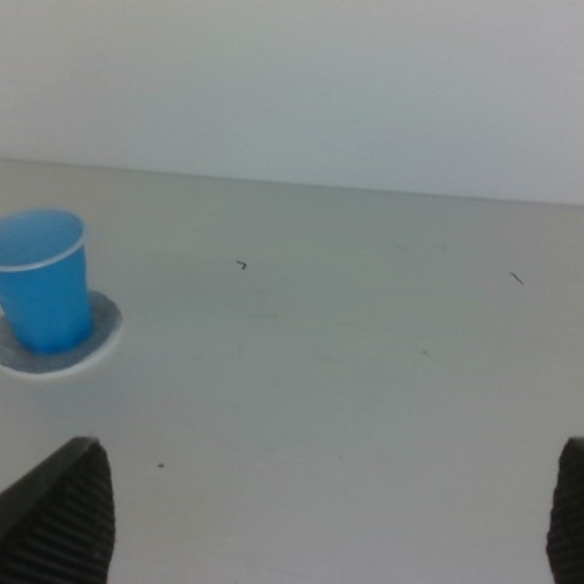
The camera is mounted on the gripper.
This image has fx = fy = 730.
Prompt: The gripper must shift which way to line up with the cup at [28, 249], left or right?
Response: Left

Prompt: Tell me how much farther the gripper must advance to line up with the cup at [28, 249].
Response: 0.342 m

